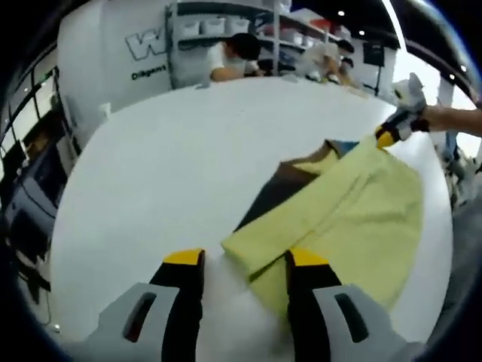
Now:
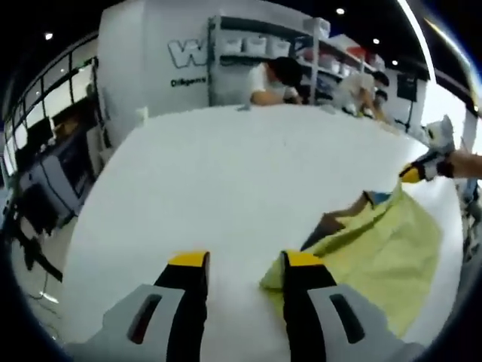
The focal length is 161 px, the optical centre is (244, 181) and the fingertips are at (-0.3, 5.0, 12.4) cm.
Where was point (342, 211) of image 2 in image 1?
[301, 159]
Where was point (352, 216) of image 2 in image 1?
[314, 162]
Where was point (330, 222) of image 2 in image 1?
[287, 170]
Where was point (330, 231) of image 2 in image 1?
[289, 180]
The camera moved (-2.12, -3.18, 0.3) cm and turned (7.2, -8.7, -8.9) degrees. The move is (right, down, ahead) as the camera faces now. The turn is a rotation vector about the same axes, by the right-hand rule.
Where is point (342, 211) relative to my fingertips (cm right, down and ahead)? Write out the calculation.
Same point in image 1: (301, 159)
Lens distortion: too large to triangulate
Depth by eye ≈ 20.4 cm
Right of the camera ≈ 14.6 cm
Down from the camera ≈ 4.5 cm
Offset = (right, down, depth) − fingertips = (14.6, 4.5, 20.4) − (-0.3, 5.0, 12.4) = (14.9, -0.5, 8.0) cm
Between the fingers? no
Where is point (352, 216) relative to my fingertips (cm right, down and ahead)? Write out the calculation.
Same point in image 1: (314, 162)
Lens distortion: too large to triangulate
Depth by eye ≈ 19.7 cm
Right of the camera ≈ 16.3 cm
Down from the camera ≈ 5.2 cm
Offset = (right, down, depth) − fingertips = (16.3, 5.2, 19.7) − (-0.3, 5.0, 12.4) = (16.6, 0.2, 7.3) cm
Between the fingers? no
